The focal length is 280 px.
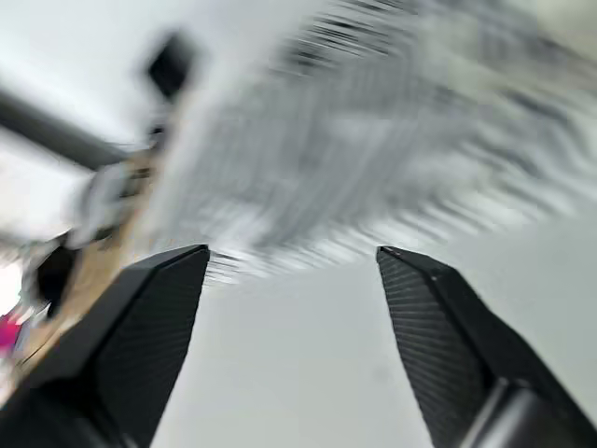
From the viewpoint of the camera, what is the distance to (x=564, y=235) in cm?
11.8

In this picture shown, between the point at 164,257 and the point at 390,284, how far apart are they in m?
0.068

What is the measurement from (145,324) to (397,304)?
6.8cm

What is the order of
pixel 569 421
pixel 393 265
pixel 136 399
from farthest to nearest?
pixel 393 265 → pixel 136 399 → pixel 569 421

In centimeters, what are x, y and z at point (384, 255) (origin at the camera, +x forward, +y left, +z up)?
(9.3, -2.7, -0.5)

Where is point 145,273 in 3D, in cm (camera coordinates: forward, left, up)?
(6.7, 3.7, -0.8)

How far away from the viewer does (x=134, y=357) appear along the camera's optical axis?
0.059 meters

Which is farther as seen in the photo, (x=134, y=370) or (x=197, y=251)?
(x=197, y=251)

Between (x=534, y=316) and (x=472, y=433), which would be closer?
(x=472, y=433)

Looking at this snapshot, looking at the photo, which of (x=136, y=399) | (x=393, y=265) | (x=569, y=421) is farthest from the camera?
(x=393, y=265)

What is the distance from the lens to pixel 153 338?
66 millimetres

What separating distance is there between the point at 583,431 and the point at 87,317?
0.083 metres

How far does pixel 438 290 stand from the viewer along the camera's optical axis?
0.062 m

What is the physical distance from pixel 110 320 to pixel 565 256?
0.157m

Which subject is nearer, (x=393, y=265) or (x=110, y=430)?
(x=110, y=430)

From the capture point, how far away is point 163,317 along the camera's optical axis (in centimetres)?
7.0

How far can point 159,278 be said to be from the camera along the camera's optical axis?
0.069 meters

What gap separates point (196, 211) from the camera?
0.374 meters

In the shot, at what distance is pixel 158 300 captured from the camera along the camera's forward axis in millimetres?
68

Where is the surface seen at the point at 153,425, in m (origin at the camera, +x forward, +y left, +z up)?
(0.063, 0.033, -0.042)

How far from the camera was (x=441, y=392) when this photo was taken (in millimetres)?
61

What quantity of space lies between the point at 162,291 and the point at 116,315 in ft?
0.048

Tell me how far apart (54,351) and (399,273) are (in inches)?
3.08
